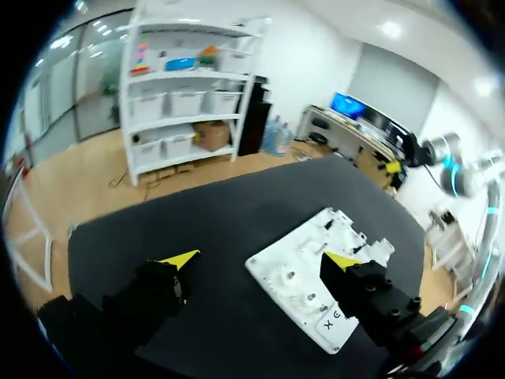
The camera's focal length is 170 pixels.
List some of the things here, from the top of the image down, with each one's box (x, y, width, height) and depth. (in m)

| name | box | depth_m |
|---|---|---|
| white storage bin | [217, 49, 35, 25] | 1.058 |
| blue plastic container | [165, 58, 31, 13] | 0.922 |
| white metal shelf | [129, 70, 121, 14] | 1.053 |
| white storage bin | [208, 91, 33, 23] | 1.315 |
| white storage bin | [170, 92, 36, 25] | 1.115 |
| white storage bin | [131, 93, 35, 29] | 0.986 |
| computer monitor | [331, 93, 34, 27] | 2.377 |
| white desk | [297, 105, 106, 56] | 2.623 |
| white metal shelf | [126, 114, 115, 19] | 1.131 |
| blue water bottle | [260, 115, 20, 36] | 2.046 |
| cardboard box | [193, 121, 37, 31] | 1.483 |
| white storage bin | [160, 124, 36, 35] | 1.296 |
| white storage bin | [133, 141, 29, 25] | 1.172 |
| white metal shelf | [135, 144, 100, 30] | 1.509 |
| white plastic panel | [245, 208, 149, 146] | 0.259 |

